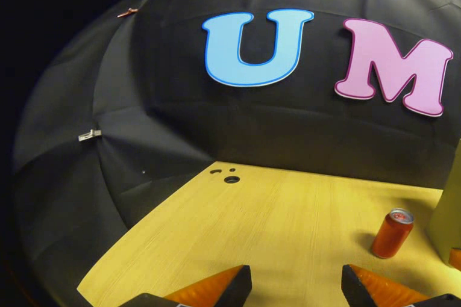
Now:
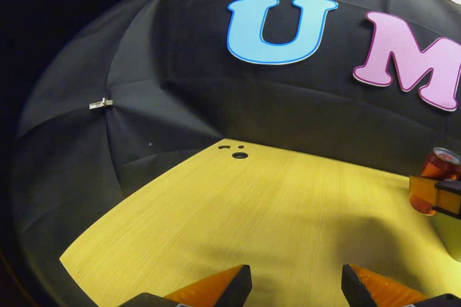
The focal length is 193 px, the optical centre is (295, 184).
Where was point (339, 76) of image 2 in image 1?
[321, 93]
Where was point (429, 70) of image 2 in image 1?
[412, 76]
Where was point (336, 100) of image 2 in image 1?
[320, 116]
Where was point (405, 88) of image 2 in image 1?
[389, 98]
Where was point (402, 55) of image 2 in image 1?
[384, 63]
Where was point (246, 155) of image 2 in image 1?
[238, 179]
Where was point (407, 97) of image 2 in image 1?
[392, 108]
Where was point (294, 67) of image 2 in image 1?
[275, 87]
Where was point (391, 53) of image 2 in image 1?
[372, 62]
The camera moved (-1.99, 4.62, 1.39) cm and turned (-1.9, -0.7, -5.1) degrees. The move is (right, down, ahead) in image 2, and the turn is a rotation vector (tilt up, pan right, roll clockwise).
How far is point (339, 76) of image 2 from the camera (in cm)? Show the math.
In image 1: (321, 93)
Lens distortion: too large to triangulate
Depth ≈ 46.6 cm
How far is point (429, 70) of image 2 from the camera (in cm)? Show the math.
In image 1: (412, 76)
Lens distortion: too large to triangulate
Depth ≈ 36.9 cm
